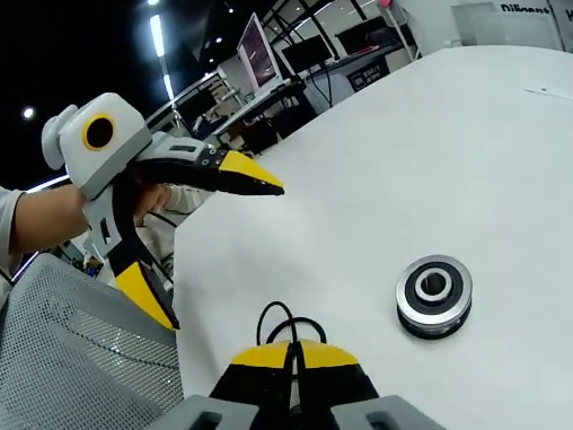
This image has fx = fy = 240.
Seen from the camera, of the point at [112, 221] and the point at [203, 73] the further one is the point at [203, 73].
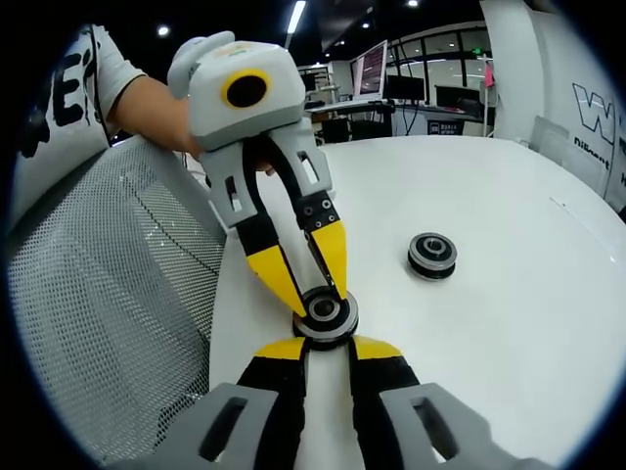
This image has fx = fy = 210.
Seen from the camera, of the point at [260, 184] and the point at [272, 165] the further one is the point at [260, 184].
